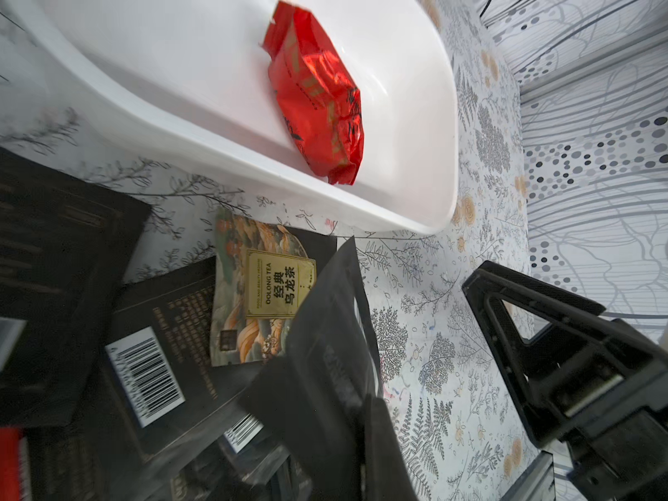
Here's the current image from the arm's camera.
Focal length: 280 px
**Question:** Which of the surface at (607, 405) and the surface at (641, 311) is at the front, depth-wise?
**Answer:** the surface at (607, 405)

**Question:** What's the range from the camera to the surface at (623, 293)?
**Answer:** 0.483m

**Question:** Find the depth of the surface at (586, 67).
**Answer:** 0.540m

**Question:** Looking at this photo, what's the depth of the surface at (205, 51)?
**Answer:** 0.168m

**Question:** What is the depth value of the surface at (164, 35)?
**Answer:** 0.156m

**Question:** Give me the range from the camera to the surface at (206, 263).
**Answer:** 0.160m

